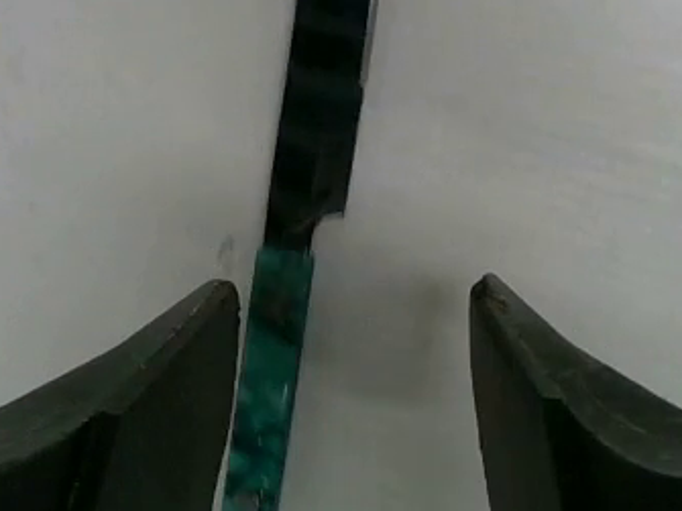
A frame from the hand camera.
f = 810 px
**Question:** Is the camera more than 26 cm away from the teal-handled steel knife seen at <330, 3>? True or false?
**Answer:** False.

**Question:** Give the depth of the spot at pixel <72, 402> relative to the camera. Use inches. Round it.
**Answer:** 4 in.

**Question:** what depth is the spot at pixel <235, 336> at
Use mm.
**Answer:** 149 mm.

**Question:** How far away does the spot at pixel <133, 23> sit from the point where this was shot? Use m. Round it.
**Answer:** 0.17 m.

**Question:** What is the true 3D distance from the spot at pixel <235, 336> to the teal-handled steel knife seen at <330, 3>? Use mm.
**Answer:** 70 mm.

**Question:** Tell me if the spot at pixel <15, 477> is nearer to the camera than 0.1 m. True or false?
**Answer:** True.

